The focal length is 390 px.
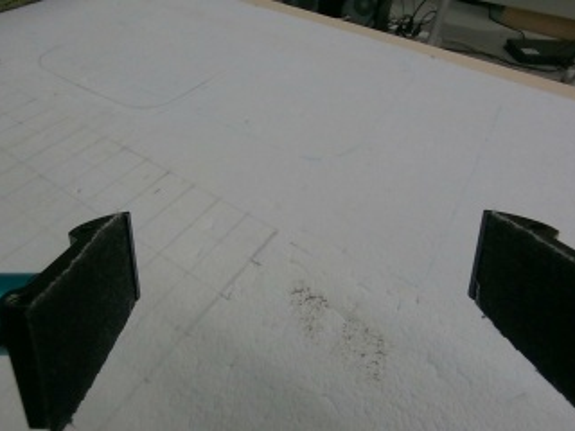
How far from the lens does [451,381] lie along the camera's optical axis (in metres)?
0.161

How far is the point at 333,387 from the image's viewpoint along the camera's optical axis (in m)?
0.155

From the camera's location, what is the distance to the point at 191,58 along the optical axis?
0.332 m

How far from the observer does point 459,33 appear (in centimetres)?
206.5

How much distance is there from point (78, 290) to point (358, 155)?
0.694 ft

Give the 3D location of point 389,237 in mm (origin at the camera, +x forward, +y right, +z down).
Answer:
(211, 53, 12)

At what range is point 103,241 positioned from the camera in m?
0.081

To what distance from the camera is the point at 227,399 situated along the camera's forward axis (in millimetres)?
147

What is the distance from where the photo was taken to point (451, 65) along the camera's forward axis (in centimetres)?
35.5

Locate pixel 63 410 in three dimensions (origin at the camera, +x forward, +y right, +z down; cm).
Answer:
(6.4, -3.8, 3.3)

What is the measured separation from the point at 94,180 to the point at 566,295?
224mm

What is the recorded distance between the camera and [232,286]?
181 millimetres

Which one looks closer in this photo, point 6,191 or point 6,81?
point 6,191

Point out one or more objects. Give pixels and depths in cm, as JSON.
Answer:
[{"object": "white gridded mat", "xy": [259, 135], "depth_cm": 26.3}]

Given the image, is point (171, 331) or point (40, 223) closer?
point (171, 331)

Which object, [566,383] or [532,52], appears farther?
[532,52]

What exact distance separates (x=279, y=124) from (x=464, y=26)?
90.84 inches

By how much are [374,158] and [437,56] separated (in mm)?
179
